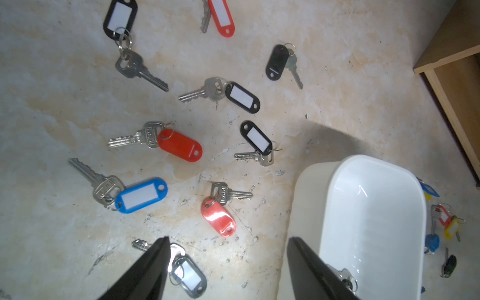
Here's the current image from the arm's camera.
In millimetres, what is the displacement from the camera's optical center to the blue tag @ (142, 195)? Use the axes x right, y up, z backward.
(-91, -42, -166)
